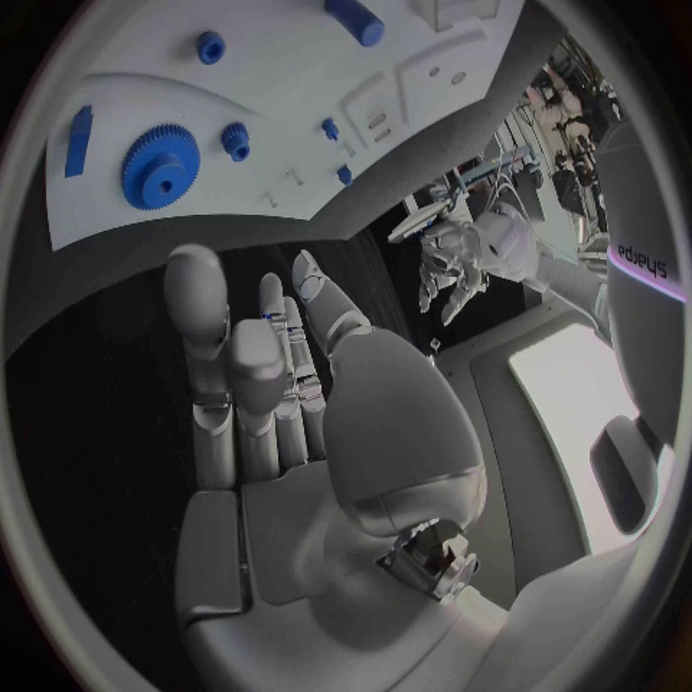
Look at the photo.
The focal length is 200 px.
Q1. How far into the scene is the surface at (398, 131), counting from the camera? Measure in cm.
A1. Roughly 21.1 centimetres from the viewpoint.

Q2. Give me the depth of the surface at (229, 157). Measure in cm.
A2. Approximately 12.6 centimetres.

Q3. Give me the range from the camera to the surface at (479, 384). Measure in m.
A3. Around 1.971 metres.

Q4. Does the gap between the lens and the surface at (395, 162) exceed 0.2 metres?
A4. Yes

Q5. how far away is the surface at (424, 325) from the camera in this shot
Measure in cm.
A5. About 285.3 centimetres.

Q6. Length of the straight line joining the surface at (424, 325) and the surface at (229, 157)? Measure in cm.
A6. It's about 306.9 centimetres.

